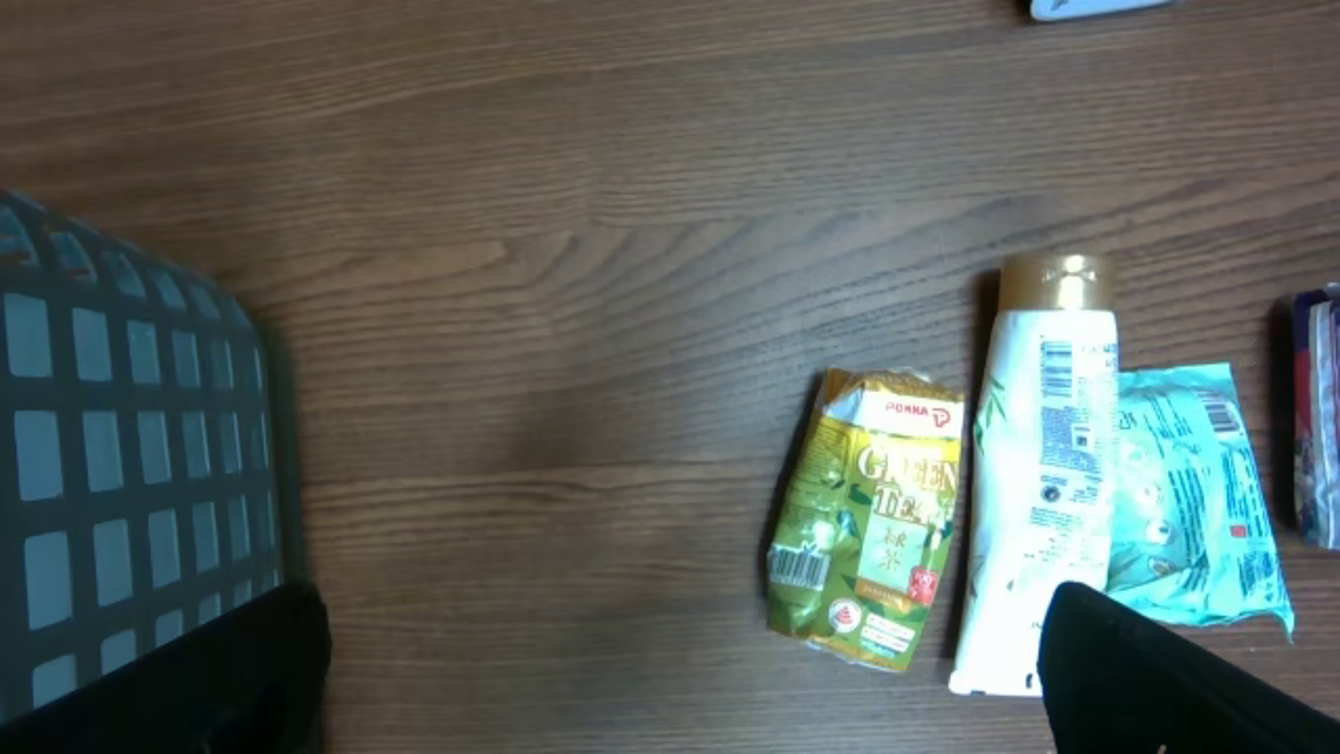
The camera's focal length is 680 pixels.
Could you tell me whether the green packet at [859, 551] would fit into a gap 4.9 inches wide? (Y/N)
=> Y
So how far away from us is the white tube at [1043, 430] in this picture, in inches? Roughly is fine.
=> approx. 12 inches
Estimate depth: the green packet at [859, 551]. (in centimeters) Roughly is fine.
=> approx. 31 centimeters
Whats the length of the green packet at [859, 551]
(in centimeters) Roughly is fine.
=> approx. 13 centimeters
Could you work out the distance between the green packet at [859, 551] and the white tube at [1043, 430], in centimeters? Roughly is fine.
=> approx. 10 centimeters
